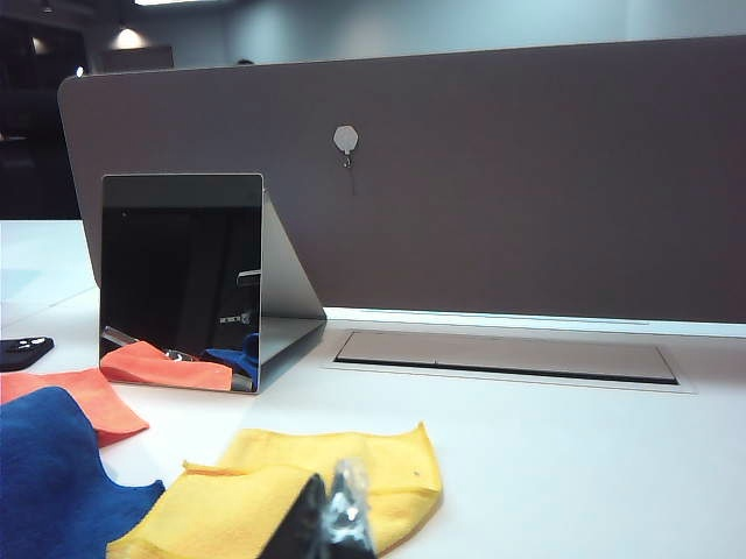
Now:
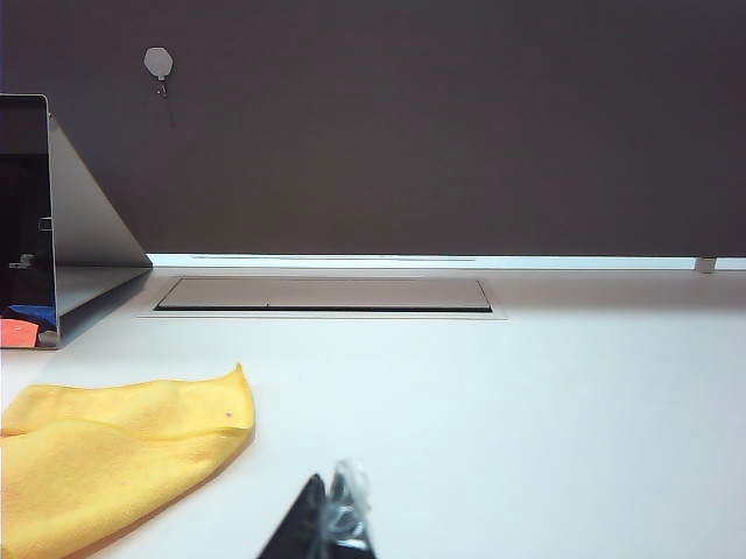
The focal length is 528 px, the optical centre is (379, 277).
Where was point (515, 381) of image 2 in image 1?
[718, 467]
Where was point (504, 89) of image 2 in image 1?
[688, 148]
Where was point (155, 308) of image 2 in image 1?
[334, 359]
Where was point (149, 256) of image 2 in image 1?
[325, 310]
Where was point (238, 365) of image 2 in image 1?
[420, 423]
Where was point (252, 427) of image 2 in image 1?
[440, 490]
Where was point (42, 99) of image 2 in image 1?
[259, 177]
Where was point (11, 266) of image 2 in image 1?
[225, 319]
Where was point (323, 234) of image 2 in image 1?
[487, 293]
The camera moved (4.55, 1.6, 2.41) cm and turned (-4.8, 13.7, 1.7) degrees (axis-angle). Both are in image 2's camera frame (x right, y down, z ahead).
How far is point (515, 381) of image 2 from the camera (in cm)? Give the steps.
In image 1: (718, 467)
Lens distortion: small
Without the rotation = (718, 467) rotated by (4.8, -13.7, -1.7) degrees = (559, 394)
Disparity in x = 559 - 515 = 44 px
Pixels from centre = 559 - 379 = 180 px
Depth = (focal length × move right - pixels from centre × move ahead) / disparity = (528 × 4.55 - 180 × 2.41) / 44 = (2402.4 - 433.8) / 44 = 1968.6 / 44 = 44.7 cm
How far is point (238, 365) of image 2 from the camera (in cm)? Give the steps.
In image 1: (420, 423)
Lens distortion: small
Without the rotation = (420, 423) rotated by (4.8, -13.7, -1.7) degrees = (297, 378)
Disparity in x = 297 - 238 = 59 px
Pixels from centre = 297 - 379 = -82 px
Depth = (focal length × move right - pixels from centre × move ahead) / disparity = (528 × 4.55 - (-82) × 2.41) / 59 = (2402.4 - (-197.62)) / 59 = 2600.02 / 59 = 44.1 cm
